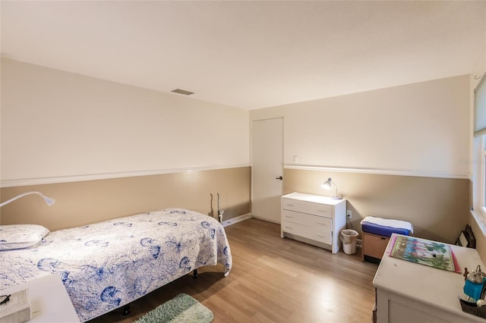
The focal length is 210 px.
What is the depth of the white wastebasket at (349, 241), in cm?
291.6
